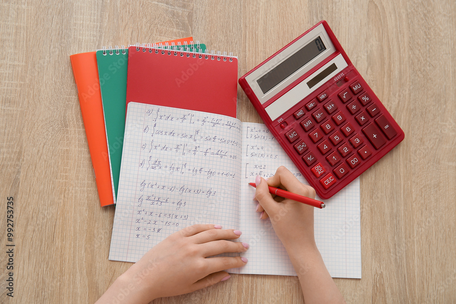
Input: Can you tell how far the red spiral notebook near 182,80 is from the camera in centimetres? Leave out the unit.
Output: 45.3
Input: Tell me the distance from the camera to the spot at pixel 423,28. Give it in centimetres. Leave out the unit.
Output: 49.6
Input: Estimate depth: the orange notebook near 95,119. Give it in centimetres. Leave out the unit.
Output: 44.5
